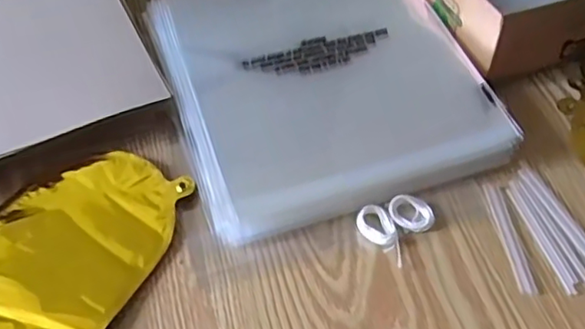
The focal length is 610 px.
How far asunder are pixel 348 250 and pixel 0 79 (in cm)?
28.7

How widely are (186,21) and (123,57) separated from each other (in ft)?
0.184

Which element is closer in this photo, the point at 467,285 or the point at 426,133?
the point at 467,285

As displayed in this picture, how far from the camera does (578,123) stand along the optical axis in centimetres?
44.8

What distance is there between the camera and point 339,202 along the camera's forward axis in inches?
16.12

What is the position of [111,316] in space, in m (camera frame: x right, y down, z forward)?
(-0.106, 0.089, 0.362)

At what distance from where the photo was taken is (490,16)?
42.4 cm

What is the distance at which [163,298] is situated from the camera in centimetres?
37.4

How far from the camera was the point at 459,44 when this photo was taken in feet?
1.528

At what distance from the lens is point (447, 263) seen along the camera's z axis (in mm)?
383

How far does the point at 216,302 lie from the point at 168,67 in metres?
0.183

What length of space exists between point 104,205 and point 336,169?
0.156 metres

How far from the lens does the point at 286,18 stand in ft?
1.592

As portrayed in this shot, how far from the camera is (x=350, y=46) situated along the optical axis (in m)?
0.466

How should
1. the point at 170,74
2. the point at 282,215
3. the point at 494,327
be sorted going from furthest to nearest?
the point at 170,74
the point at 282,215
the point at 494,327

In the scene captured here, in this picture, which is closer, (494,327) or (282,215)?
(494,327)

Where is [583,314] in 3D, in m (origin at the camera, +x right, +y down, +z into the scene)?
(0.175, 0.090, 0.361)

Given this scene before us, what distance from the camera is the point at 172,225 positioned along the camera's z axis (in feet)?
1.299

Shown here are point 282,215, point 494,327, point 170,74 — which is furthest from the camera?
point 170,74

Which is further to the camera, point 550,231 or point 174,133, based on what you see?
point 174,133

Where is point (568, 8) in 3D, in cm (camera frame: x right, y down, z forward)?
(20.2, -11.5, 43.5)

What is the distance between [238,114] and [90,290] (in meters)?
0.149

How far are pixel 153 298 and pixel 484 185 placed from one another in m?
0.231
